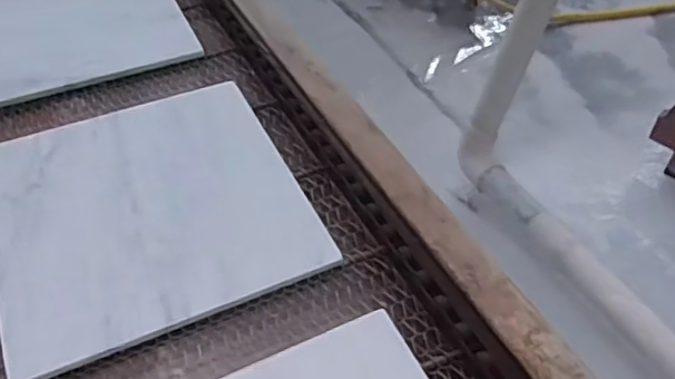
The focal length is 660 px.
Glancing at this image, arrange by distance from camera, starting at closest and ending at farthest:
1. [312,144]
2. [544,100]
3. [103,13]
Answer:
[312,144] < [103,13] < [544,100]

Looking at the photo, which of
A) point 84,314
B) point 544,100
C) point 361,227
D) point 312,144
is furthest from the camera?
point 544,100

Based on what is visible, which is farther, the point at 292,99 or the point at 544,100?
the point at 544,100

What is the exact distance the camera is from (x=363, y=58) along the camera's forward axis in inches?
84.04

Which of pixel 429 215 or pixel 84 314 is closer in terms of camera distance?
pixel 84 314

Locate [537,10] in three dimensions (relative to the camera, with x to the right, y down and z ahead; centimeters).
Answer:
(42.1, -37.7, 138.1)

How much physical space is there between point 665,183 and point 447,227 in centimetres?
126.7

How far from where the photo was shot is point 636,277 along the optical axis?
1.44 metres

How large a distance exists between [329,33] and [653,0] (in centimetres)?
112.4

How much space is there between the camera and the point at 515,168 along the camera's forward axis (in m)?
1.74

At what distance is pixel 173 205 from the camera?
0.66m

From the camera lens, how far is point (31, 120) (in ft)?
2.50

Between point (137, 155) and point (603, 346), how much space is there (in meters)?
1.03

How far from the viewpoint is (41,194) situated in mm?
668

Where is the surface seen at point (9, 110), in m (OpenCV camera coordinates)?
(-0.390, -0.093, 0.771)

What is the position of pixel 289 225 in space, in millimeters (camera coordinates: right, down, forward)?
(-48, 35, 645)

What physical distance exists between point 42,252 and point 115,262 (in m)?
0.07

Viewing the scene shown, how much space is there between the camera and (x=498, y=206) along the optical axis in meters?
1.53

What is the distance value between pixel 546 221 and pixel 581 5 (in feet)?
3.58

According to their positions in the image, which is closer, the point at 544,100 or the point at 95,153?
the point at 95,153

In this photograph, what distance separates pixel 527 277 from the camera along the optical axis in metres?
1.49

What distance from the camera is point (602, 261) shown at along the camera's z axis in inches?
57.07

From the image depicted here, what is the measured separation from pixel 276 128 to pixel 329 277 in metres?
0.21
